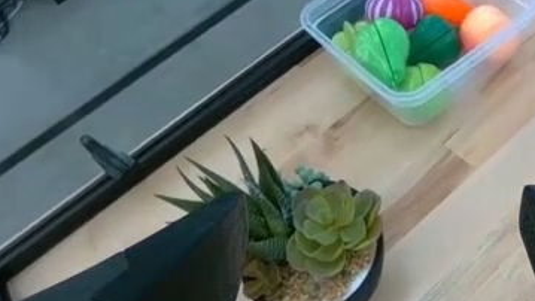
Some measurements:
forward gap from the jaw tips along the tool axis to the orange toy pumpkin at (443,3): 39 cm.
end effector tip to the potted plant at (313,230) distance: 21 cm.
end effector lateral offset to the orange toy pumpkin at (443,3): 9 cm right.
